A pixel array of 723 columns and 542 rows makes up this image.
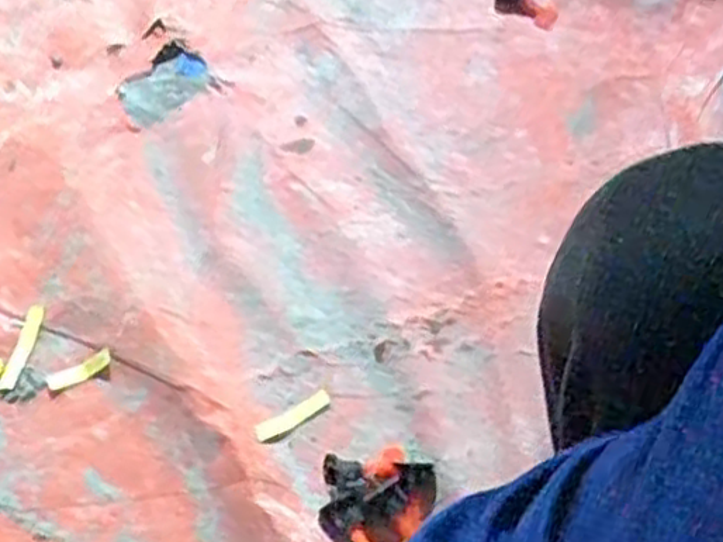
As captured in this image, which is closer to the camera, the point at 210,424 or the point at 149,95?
the point at 210,424

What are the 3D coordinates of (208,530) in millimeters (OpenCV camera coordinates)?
(-106, 179, 645)

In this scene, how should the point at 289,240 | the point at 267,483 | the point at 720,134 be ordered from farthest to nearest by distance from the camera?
the point at 720,134 → the point at 289,240 → the point at 267,483

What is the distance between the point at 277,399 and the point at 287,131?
0.847 ft

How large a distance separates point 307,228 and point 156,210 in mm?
128

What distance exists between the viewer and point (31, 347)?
0.709 m

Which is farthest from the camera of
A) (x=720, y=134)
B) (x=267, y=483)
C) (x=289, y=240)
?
(x=720, y=134)

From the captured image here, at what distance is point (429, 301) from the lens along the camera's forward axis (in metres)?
0.741

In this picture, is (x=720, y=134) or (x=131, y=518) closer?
(x=131, y=518)

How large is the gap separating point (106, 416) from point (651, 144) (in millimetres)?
505

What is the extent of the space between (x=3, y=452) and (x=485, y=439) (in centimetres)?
35.5

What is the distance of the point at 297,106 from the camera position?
848 mm

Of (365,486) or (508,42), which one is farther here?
(508,42)

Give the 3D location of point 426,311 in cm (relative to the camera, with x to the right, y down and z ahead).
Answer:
(5.1, 3.2, 73.8)

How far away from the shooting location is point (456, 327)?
28.67 inches

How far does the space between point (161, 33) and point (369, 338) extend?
14.64 inches

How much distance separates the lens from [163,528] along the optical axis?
650mm

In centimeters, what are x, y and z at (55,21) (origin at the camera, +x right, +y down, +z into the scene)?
(-30.2, -24.6, 91.3)

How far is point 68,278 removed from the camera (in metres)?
0.735

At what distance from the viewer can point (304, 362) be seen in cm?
71.6

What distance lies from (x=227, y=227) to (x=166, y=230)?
0.050m

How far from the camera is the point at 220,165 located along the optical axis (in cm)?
80.8

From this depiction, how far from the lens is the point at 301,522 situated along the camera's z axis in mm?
644
